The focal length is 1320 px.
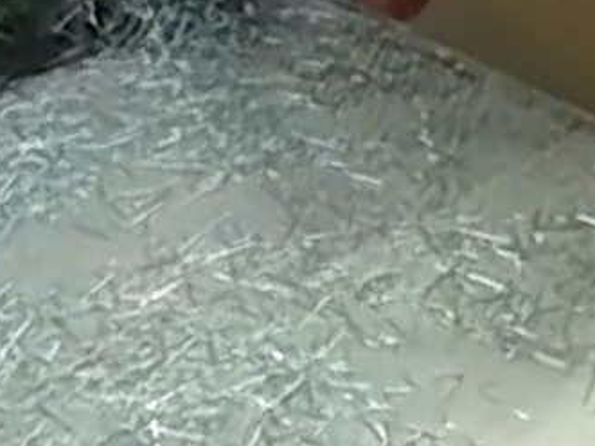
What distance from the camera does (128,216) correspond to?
72.9 centimetres

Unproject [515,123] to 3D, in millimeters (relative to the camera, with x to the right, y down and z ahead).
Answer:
(133, -61, 807)

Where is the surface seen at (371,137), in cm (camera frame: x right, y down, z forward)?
(4.4, -5.1, 78.8)

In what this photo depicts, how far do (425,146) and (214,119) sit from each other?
13.0 cm

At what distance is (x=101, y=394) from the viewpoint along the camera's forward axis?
2.006 ft

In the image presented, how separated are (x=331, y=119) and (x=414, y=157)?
61mm

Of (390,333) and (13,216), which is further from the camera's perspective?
(13,216)

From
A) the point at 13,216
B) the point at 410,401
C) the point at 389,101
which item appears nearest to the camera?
the point at 410,401

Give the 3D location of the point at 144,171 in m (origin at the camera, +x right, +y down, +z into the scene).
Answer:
(-0.088, -0.030, 0.765)

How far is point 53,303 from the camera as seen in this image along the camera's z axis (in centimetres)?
66.5

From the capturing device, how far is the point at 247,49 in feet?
2.931

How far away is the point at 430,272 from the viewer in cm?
68.5

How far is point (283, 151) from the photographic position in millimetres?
781

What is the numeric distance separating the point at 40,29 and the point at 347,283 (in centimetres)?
30.3

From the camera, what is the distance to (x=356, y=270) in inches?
26.93

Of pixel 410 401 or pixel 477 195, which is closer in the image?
pixel 410 401

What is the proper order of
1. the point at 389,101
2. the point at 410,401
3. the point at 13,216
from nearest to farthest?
1. the point at 410,401
2. the point at 13,216
3. the point at 389,101

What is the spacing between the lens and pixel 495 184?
0.750 m

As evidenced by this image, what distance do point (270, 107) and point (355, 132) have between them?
0.206ft

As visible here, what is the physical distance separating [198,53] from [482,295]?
0.302 metres

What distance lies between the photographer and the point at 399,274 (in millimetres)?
680

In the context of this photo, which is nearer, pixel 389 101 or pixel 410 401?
pixel 410 401

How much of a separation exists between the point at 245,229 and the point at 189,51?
0.669 ft
